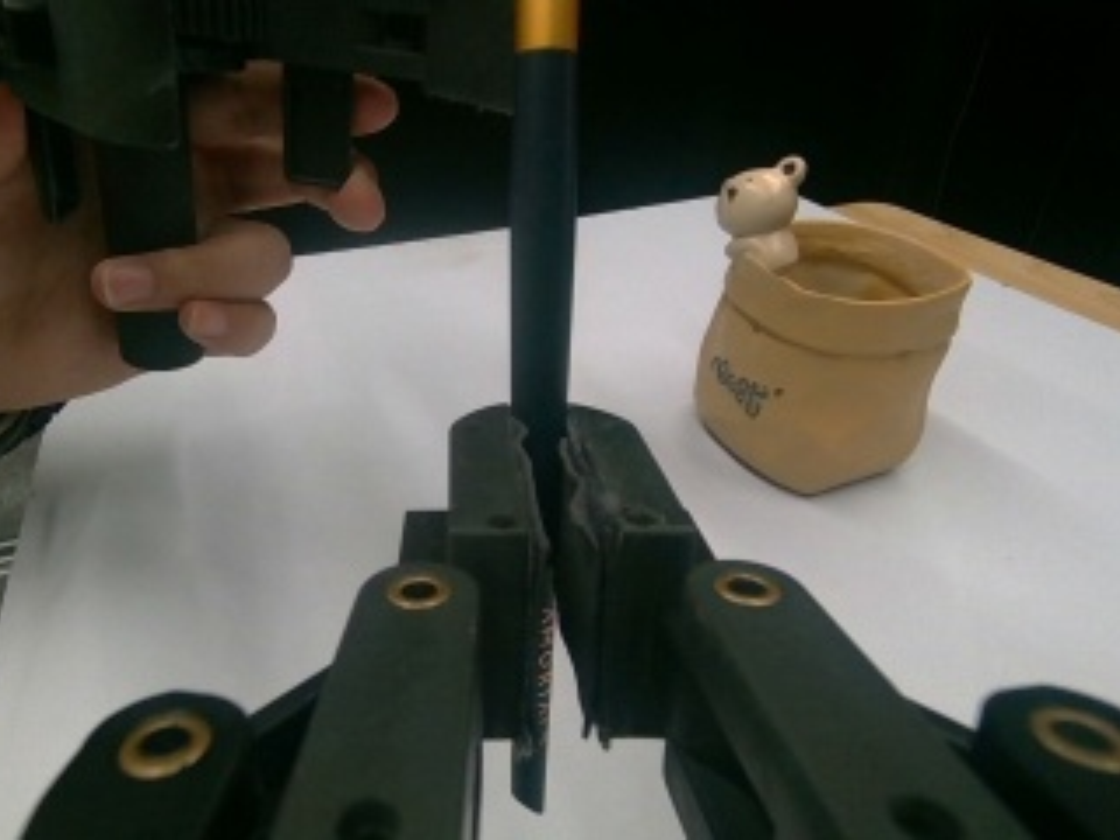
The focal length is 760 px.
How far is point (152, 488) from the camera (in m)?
0.289
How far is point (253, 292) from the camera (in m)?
0.218
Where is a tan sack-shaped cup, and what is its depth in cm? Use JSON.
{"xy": [831, 323], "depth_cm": 23.9}
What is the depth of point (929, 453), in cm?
29.5
